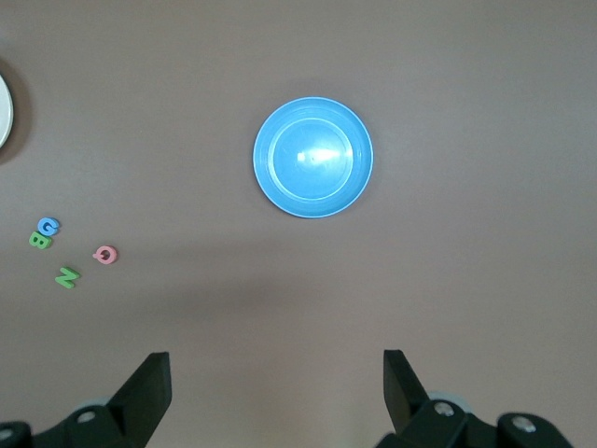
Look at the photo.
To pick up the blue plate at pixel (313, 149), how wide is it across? About 19.8 centimetres
